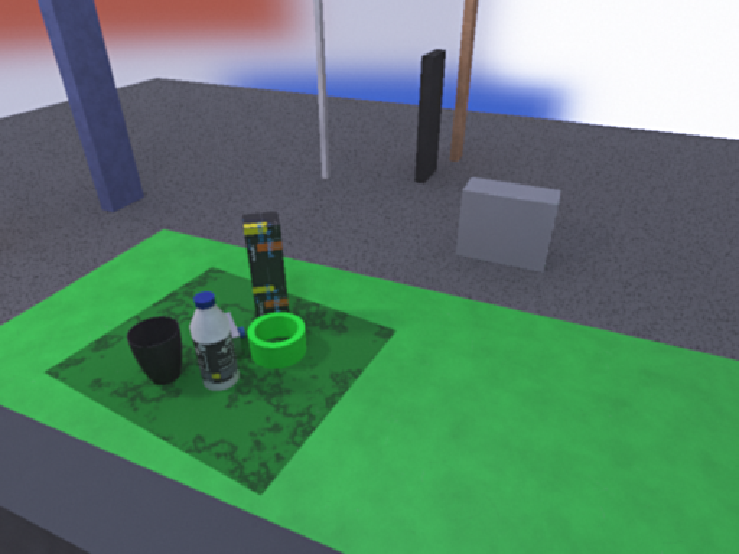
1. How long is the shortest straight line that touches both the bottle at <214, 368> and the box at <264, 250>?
9.6 cm
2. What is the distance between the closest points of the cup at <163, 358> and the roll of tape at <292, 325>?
10.7 cm
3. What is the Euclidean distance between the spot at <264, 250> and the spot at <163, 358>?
23.5 cm
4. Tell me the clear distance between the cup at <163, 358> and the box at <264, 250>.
13.7 cm
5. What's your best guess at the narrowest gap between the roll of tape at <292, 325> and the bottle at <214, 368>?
3.3 cm
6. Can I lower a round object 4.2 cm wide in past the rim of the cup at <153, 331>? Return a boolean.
true
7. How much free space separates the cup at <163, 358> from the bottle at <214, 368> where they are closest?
2.5 cm
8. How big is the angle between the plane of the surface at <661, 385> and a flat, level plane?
0 degrees
